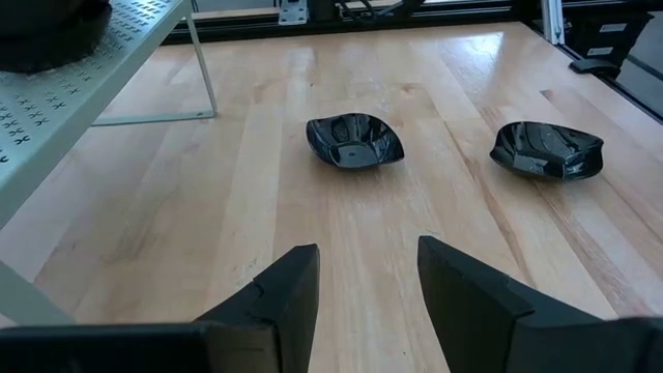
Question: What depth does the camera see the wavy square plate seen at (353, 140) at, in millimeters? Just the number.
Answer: 345

